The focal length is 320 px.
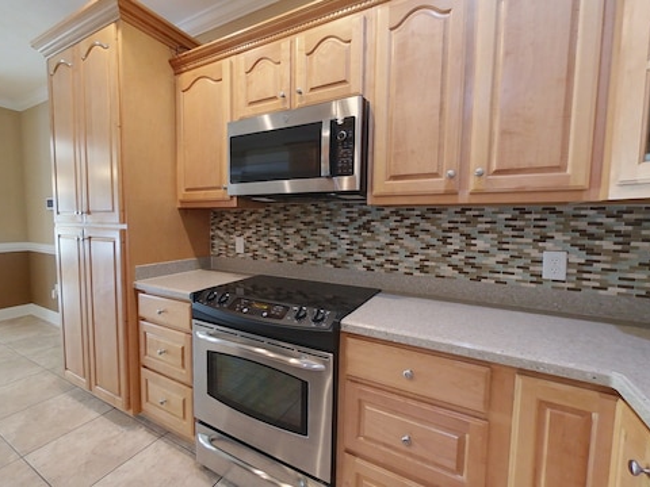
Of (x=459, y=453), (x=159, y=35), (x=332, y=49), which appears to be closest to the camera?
(x=459, y=453)

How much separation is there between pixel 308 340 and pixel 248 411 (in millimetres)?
515

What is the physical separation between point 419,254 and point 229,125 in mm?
1222

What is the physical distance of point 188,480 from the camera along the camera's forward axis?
1520mm

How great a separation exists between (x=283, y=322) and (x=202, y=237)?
1.24 m

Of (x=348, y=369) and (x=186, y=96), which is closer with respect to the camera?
(x=348, y=369)

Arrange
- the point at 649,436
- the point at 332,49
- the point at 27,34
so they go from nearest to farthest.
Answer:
the point at 649,436, the point at 332,49, the point at 27,34

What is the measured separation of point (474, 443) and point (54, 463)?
200cm

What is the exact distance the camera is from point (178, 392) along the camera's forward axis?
5.53 feet

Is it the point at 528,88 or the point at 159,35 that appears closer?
the point at 528,88

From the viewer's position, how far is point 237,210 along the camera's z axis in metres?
2.21

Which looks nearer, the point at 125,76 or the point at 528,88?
the point at 528,88

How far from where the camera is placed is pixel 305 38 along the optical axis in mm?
1559

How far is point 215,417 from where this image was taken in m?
1.54

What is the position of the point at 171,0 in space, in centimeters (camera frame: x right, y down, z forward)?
(-102, -160, 200)

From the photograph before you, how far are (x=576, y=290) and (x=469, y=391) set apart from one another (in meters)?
0.74

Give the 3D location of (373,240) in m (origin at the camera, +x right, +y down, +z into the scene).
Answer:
(0.25, -0.02, 1.81)

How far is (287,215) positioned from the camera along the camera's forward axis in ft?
6.67

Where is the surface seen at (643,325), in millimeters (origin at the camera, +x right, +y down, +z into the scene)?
(1167, 304, 1348)

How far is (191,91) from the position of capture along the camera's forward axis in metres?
1.88

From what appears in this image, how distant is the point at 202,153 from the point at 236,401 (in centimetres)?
140

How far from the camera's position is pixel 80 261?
1927 mm

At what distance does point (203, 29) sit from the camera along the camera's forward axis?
2.21 metres
